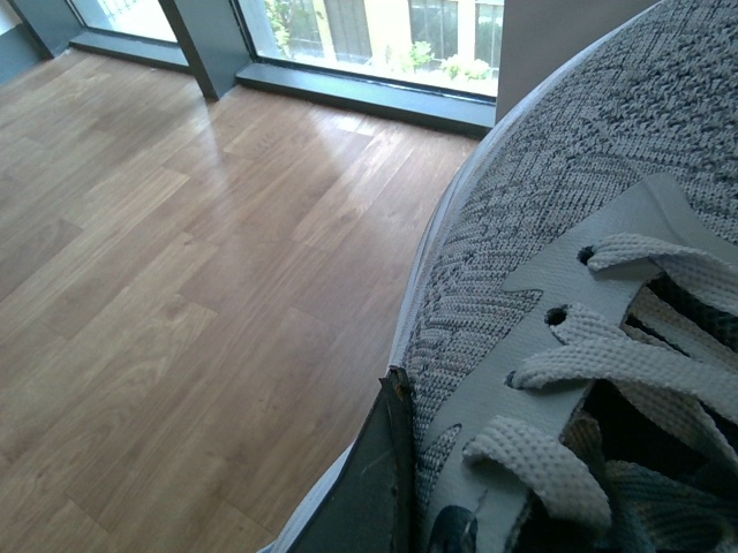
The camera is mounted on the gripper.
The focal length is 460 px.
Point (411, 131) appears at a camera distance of 131 centimetres.
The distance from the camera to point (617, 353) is 7 centimetres.
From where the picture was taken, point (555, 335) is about 7 centimetres away.
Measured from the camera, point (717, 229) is 8 centimetres away.
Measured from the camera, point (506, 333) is 8 centimetres away.
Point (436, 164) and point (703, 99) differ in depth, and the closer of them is point (703, 99).
